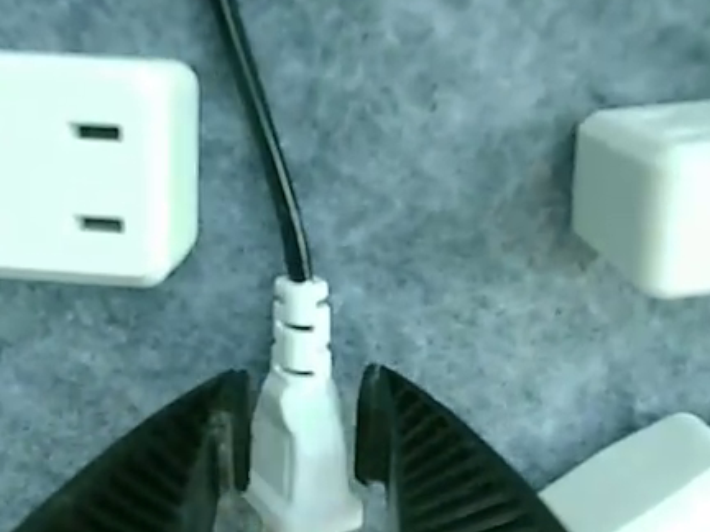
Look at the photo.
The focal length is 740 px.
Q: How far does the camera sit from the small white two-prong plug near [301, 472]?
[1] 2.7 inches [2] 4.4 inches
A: [2] 4.4 inches
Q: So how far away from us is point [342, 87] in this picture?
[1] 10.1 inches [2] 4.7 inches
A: [2] 4.7 inches
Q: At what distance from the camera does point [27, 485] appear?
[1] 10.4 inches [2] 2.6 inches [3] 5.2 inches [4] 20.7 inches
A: [3] 5.2 inches
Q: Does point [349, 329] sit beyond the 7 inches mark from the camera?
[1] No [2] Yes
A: [1] No
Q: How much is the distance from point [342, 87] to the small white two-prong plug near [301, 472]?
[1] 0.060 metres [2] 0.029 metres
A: [1] 0.060 metres
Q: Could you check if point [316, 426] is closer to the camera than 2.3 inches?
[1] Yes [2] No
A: [2] No
